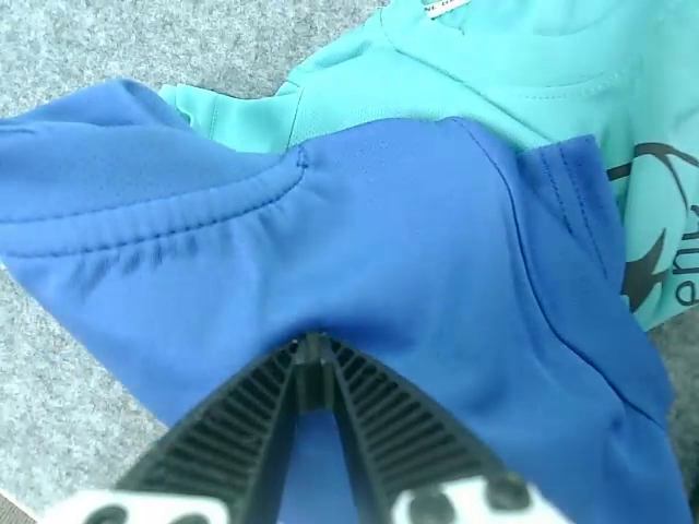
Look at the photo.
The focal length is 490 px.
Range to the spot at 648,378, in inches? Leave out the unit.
6.1
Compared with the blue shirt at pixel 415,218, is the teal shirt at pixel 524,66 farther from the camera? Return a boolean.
true
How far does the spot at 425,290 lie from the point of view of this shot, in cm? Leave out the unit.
13.9
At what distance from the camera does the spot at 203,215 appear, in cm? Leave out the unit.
12.5
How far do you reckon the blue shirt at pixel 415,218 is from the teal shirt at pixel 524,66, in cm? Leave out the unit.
8.5
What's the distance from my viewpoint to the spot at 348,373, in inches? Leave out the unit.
4.3
